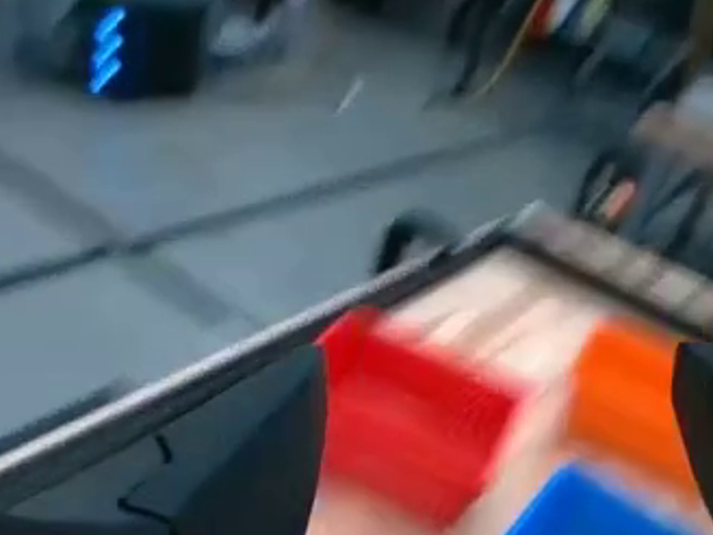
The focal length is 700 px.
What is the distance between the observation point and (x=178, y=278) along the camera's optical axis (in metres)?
2.285

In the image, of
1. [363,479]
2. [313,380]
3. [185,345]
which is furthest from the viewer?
[185,345]

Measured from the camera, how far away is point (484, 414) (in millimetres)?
528

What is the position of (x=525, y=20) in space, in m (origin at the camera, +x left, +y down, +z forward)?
(-1.021, -1.488, 4.107)

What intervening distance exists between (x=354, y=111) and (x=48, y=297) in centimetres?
252.5

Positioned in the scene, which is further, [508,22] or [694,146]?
[508,22]

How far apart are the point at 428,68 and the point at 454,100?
0.447 metres

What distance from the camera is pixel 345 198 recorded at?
3.125 metres

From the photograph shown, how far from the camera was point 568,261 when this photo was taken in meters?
0.887

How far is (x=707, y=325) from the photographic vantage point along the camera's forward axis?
0.804 meters

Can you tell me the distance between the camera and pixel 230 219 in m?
2.710

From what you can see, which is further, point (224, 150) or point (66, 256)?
point (224, 150)

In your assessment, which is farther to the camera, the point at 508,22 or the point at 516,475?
the point at 508,22

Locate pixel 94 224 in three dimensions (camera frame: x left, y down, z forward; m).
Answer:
(0.872, -0.147, 2.466)

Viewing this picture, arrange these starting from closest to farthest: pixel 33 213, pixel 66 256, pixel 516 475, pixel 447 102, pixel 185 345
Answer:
pixel 516 475, pixel 185 345, pixel 66 256, pixel 33 213, pixel 447 102

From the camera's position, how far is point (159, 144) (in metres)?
3.191

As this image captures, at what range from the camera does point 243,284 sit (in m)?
2.319

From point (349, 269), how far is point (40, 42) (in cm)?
200.7

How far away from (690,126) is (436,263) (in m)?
1.596

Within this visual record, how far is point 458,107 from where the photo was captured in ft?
15.691

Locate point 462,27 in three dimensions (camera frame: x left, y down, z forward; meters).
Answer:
(-0.721, -1.620, 4.644)

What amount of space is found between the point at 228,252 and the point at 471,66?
2668 mm

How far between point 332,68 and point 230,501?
5.002 meters
